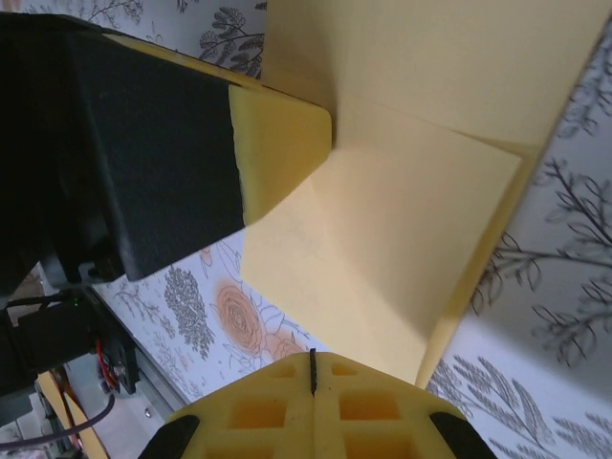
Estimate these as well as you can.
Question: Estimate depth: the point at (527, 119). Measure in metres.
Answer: about 0.080 metres

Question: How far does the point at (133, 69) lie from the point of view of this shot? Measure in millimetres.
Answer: about 76 millimetres

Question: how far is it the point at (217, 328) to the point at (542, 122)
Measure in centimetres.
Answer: about 18.6 centimetres

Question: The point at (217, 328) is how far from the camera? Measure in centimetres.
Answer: about 21.3 centimetres

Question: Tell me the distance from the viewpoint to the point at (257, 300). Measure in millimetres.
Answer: about 175 millimetres

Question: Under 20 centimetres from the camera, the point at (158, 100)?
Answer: yes

